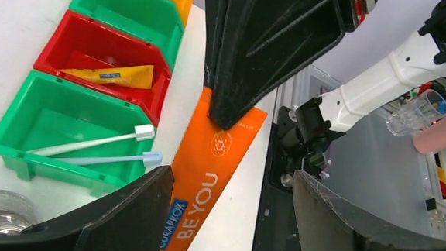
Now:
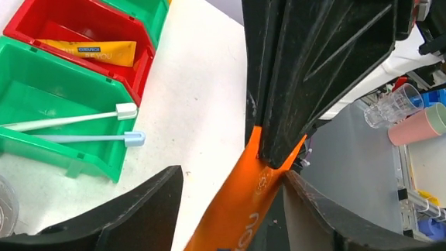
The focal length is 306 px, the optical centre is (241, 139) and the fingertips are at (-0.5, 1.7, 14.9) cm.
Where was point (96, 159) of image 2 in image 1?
[116, 179]
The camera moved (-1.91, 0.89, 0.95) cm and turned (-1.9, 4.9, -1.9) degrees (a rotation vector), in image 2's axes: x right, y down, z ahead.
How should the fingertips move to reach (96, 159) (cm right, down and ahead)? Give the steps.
Match in image 1: (116, 179)
Lens distortion: small
Corrected for the turn = (116, 179) rotated by (1.9, -4.9, 1.9) degrees = (84, 165)
Shift in x = 84 - 96 = -12 px
Pixels from centre = 84 - 241 = -157 px
Depth = (focal length * move right - pixels from centre * move ahead) / shift = (306 * (-1.91) - (-157) * 0.95) / (-12) = (-584.46 - (-149.15)) / (-12) = -435.31 / (-12) = 36.3 cm
Right of the camera ~ -17.3 cm
Down from the camera ~ 2.3 cm
From the fingertips = (right, down, depth) - fingertips = (-17.3, 2.3, 36.3) - (-0.5, 1.7, 14.9) = (-16.8, 0.6, 21.4) cm
Between the fingers? no
